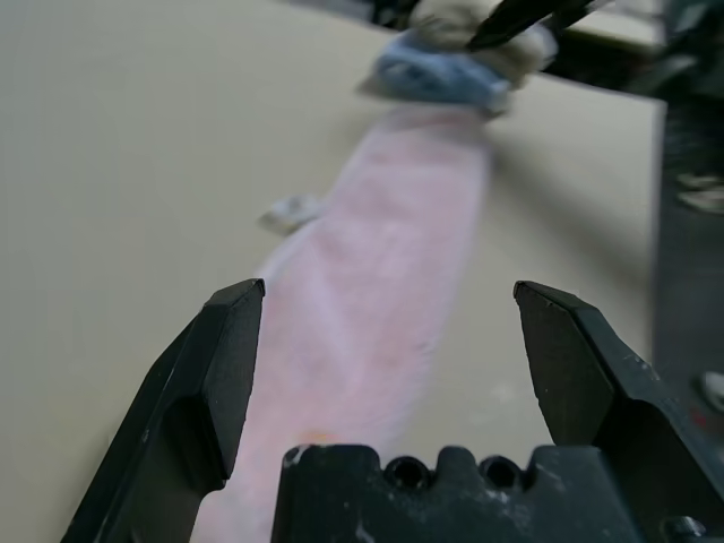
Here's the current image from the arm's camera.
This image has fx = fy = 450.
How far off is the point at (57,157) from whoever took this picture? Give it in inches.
Around 14.0 inches.
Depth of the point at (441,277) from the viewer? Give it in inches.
About 11.2 inches.
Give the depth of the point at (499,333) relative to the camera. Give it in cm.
Maybe 26.2 centimeters.
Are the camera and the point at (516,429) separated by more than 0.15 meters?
Yes.
